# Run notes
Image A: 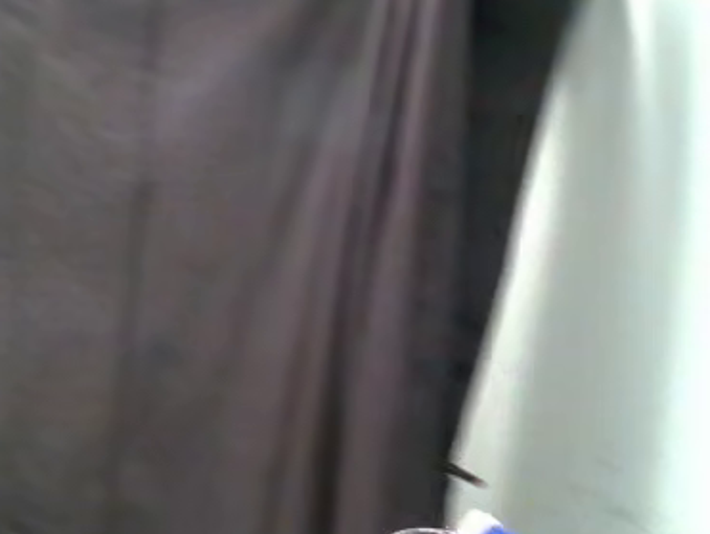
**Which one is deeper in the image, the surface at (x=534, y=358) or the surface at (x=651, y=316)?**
The surface at (x=534, y=358).

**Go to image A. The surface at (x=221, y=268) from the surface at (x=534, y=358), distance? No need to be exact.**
2 feet.

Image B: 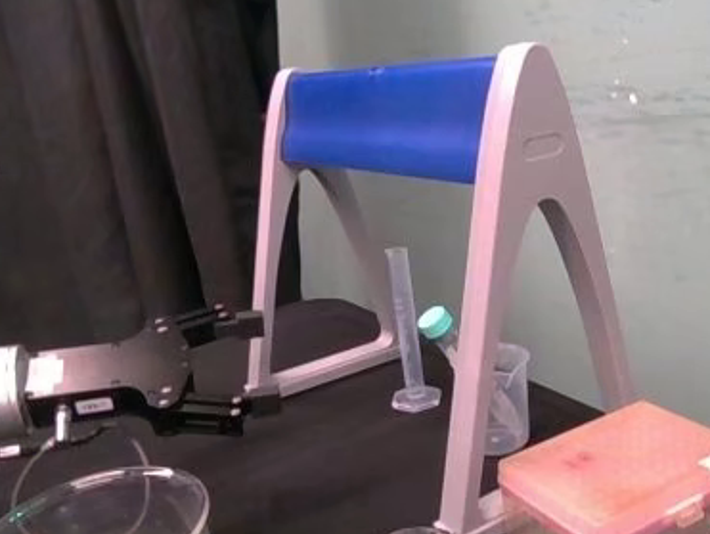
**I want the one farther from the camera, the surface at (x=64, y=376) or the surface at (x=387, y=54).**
The surface at (x=387, y=54).

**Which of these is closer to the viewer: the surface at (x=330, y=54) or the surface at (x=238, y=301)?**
The surface at (x=238, y=301).

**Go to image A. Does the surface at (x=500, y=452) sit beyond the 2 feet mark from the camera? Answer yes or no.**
Yes.

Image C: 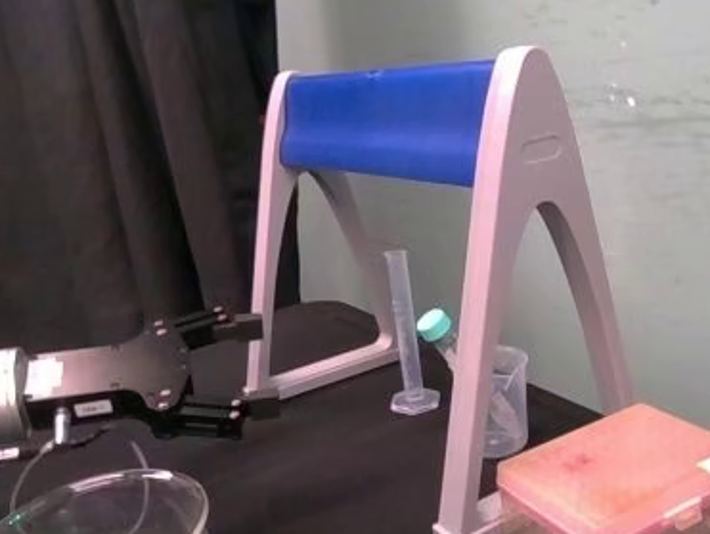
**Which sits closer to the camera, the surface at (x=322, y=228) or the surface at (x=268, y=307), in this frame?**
The surface at (x=268, y=307).

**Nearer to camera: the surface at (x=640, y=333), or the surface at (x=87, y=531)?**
The surface at (x=87, y=531).

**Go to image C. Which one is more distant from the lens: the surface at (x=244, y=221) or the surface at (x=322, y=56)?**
The surface at (x=322, y=56).

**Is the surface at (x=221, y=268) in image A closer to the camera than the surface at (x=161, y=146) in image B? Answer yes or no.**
No.

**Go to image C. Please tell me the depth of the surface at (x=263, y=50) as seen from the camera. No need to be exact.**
4 feet.

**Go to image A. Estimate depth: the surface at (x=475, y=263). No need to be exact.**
4 feet.

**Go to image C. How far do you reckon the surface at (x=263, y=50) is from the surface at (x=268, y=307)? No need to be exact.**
2 feet.

